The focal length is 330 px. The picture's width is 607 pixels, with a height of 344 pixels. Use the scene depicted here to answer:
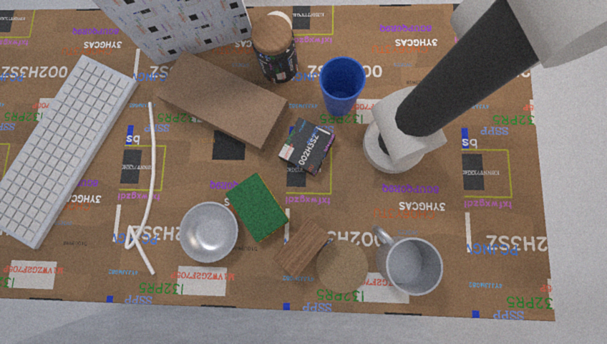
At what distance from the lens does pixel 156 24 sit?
0.55 metres

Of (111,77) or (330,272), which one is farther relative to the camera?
(111,77)

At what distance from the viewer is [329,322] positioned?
4.067 feet

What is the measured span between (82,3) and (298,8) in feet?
5.55

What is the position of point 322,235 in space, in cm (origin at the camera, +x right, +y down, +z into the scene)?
(3.0, 10.1, 52.3)

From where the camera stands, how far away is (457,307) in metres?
0.54

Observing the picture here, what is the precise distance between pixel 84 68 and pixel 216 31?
0.28 metres

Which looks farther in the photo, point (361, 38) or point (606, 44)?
point (361, 38)

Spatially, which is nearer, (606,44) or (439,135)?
(606,44)

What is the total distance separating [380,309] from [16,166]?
712mm

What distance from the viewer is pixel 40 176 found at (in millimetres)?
607

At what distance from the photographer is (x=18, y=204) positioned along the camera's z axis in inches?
23.64

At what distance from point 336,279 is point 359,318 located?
87.1cm

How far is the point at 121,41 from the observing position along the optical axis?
26.24 inches

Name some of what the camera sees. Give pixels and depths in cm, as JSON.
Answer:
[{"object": "bowl", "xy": [208, 231], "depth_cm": 58.5}, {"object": "cup", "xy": [341, 84], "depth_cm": 59.2}, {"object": "box", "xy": [223, 100], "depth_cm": 59.5}]

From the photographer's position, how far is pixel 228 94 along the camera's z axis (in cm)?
59.6

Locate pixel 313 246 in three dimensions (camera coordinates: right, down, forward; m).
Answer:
(0.015, 0.119, 0.521)

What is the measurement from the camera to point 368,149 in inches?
22.18
